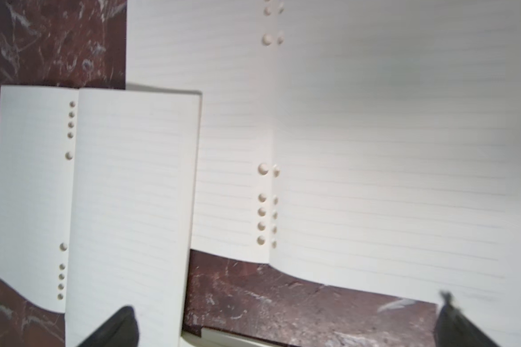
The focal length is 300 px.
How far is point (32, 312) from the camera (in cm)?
33.3
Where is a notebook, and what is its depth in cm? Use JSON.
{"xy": [459, 125], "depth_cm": 16.5}
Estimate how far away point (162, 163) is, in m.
0.25
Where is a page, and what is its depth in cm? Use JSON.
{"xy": [38, 123], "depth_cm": 32.3}
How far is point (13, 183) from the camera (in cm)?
34.2
